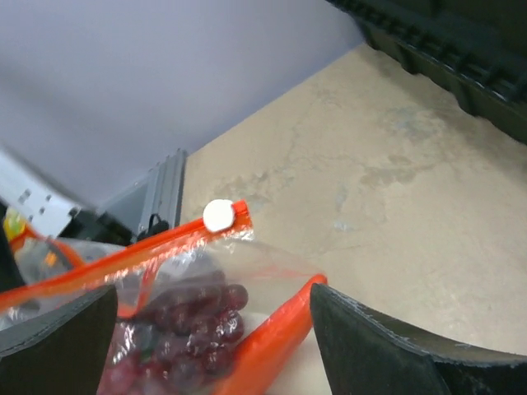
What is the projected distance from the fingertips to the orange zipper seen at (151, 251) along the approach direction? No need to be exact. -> 0.03 m
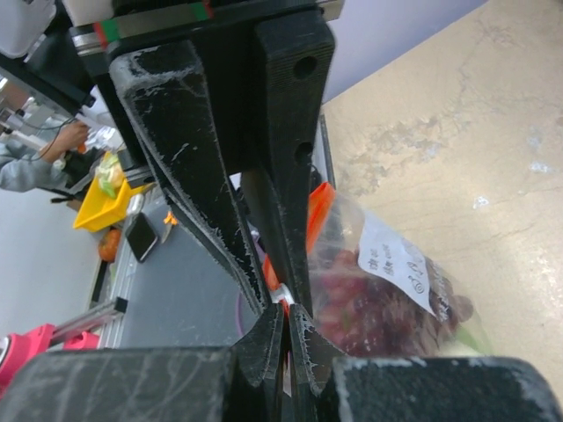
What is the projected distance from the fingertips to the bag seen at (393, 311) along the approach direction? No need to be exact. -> 0.05 m
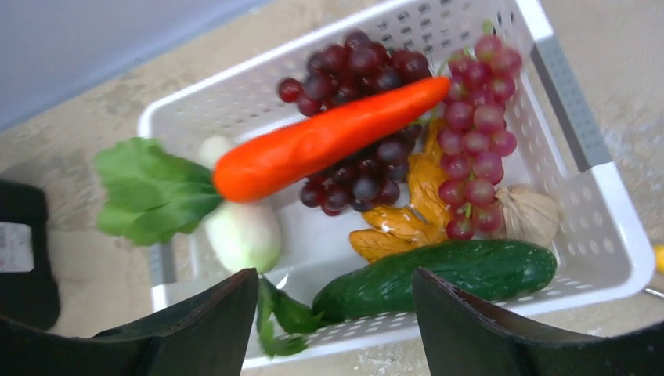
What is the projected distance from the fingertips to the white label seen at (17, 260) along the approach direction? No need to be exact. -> 0.14 m
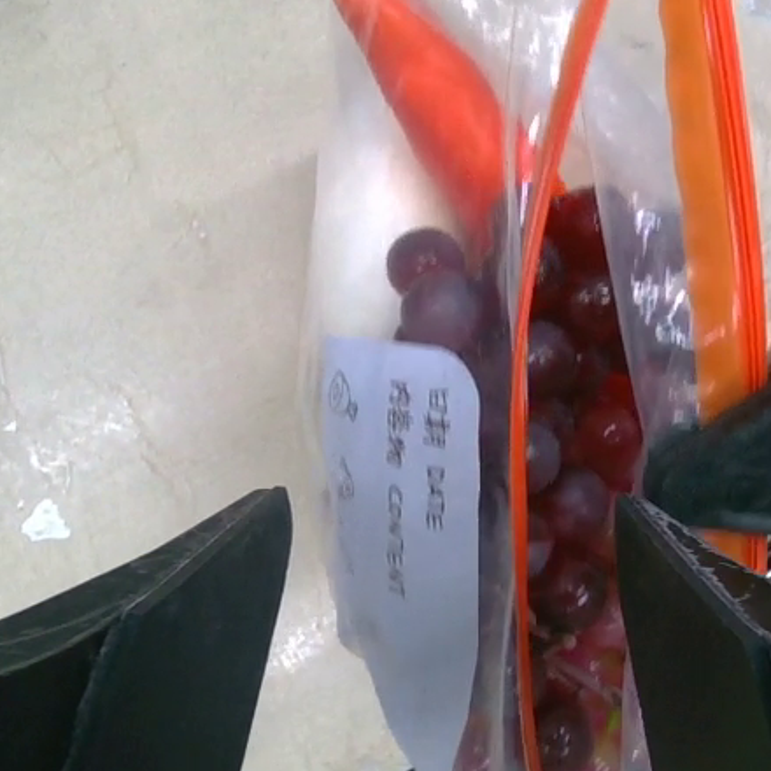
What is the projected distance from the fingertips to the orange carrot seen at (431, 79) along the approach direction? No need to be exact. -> 0.10 m
